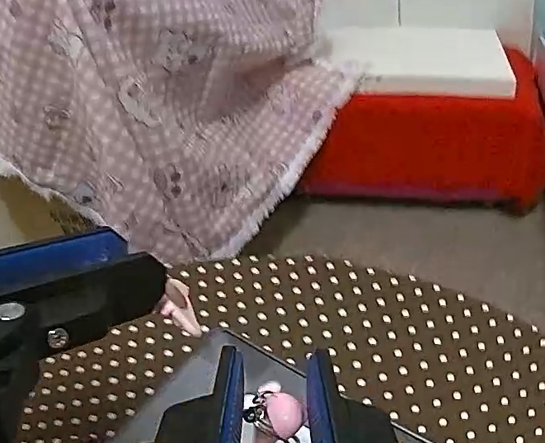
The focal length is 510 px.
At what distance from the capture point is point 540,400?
0.747 feet

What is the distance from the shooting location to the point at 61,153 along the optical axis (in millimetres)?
822

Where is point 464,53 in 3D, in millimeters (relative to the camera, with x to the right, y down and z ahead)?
(468, -413, 1135)

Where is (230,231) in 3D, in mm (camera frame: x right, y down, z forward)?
(-80, 19, 975)

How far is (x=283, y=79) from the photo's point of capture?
3.755 ft

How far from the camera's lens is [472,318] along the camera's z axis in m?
0.273

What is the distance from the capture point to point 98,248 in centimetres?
14.5

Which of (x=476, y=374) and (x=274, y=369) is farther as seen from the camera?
(x=476, y=374)

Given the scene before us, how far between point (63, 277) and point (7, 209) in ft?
3.657

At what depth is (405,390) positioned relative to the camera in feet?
0.822

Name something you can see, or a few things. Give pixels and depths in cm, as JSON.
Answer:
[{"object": "brown dotted round table", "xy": [519, 402], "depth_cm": 23.1}, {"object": "pink charm", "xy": [283, 412], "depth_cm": 11.9}]

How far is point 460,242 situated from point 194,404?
1.223m

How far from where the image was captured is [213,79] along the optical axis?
94.2 centimetres

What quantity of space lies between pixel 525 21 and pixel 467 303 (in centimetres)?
122.8

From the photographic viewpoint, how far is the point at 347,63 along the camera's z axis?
1.165 meters

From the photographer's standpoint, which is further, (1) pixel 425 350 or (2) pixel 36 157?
(2) pixel 36 157

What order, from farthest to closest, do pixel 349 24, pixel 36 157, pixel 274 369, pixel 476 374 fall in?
1. pixel 349 24
2. pixel 36 157
3. pixel 476 374
4. pixel 274 369

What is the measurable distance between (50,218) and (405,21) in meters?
1.038
